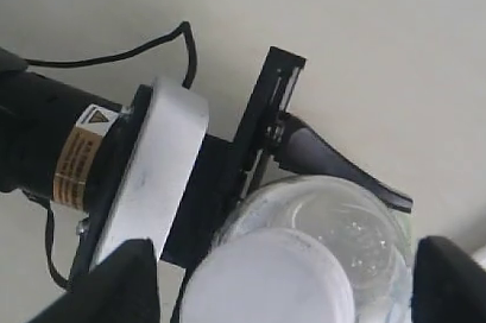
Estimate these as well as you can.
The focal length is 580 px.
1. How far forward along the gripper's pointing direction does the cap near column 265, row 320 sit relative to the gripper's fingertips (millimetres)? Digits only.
7
